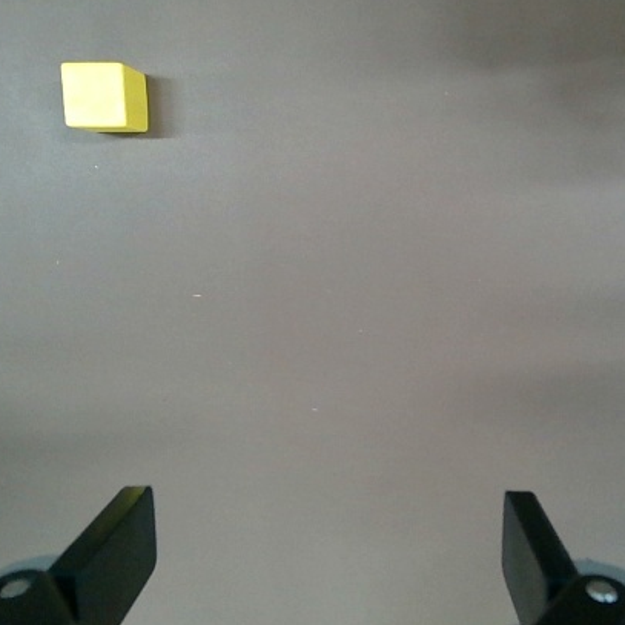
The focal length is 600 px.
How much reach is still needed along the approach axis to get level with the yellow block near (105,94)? 32.6 cm
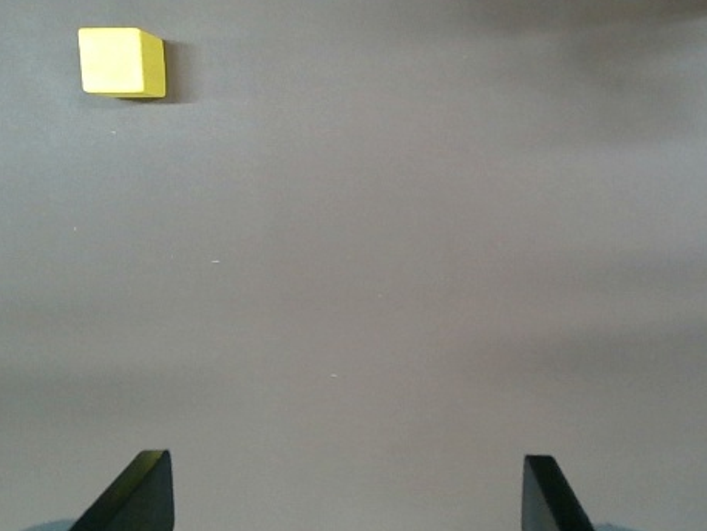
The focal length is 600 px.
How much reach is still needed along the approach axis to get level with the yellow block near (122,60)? 32.7 cm
